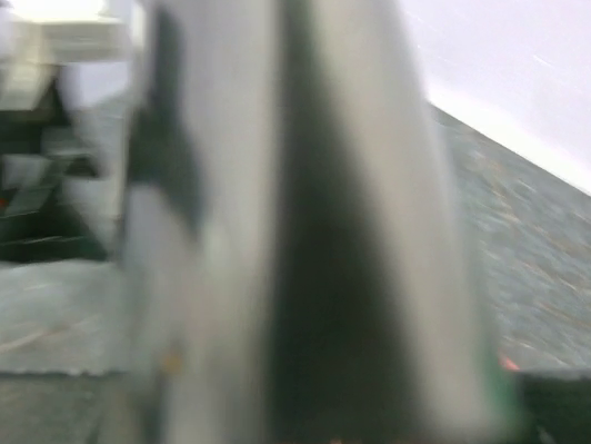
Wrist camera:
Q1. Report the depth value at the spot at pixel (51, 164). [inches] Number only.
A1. 10.0

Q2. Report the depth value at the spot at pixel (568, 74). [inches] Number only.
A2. 18.3

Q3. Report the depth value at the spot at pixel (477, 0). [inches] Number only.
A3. 19.6

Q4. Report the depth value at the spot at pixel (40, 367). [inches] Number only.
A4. 14.5

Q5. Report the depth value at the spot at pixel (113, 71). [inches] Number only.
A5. 25.5

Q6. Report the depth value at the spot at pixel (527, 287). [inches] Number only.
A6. 16.3

